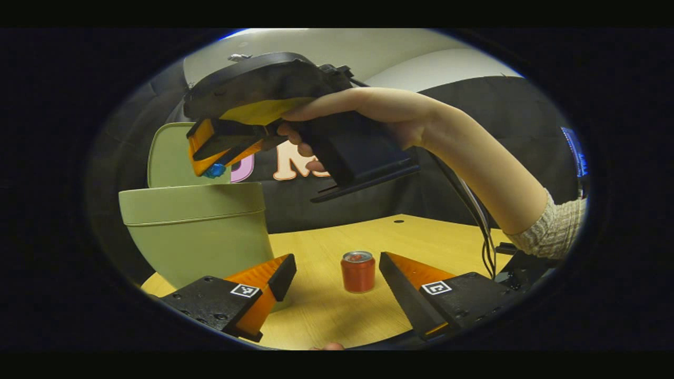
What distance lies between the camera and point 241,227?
0.178m

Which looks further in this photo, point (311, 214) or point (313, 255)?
point (311, 214)

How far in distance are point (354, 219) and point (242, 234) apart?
2.618 feet

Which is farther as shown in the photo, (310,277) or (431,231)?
(431,231)

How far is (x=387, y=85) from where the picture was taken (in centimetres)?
183.1

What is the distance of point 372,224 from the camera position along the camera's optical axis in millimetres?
857

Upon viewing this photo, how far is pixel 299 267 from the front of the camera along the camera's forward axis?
1.372 feet

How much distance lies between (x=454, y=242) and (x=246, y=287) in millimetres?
622

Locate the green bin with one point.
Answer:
(195, 231)

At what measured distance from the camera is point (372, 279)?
0.271 m

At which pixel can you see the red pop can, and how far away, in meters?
(358, 271), 0.257 meters

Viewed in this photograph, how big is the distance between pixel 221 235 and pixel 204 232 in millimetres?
23

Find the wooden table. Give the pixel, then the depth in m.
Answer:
(326,316), 0.209 m

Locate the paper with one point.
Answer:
[214,170]

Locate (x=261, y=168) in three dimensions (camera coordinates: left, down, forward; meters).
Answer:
(0.366, -0.126, 0.746)

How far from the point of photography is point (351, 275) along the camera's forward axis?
262mm

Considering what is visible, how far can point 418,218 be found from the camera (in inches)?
34.53

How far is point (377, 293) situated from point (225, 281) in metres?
0.302

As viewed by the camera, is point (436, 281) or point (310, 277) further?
point (310, 277)

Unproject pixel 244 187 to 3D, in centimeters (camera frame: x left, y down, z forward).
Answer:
(11.3, -0.5, 18.2)

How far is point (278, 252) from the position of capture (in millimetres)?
531
